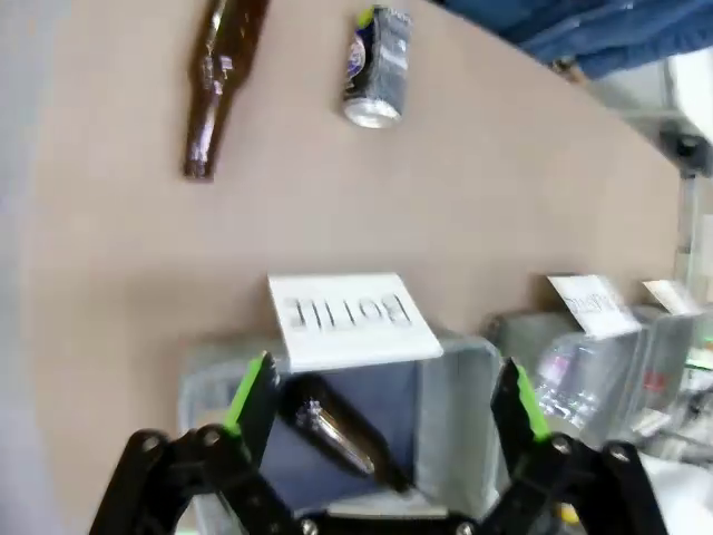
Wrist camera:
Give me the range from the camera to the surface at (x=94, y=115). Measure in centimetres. Looks like 26.6cm.
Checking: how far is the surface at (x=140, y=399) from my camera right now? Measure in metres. 0.316m, roughly.
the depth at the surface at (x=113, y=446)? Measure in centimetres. Depth: 30.7cm.
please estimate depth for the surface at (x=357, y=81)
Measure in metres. It's about 0.338m away.
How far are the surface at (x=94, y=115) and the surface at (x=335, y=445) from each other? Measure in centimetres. I get 35.8cm.
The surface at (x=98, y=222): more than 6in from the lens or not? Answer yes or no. Yes.
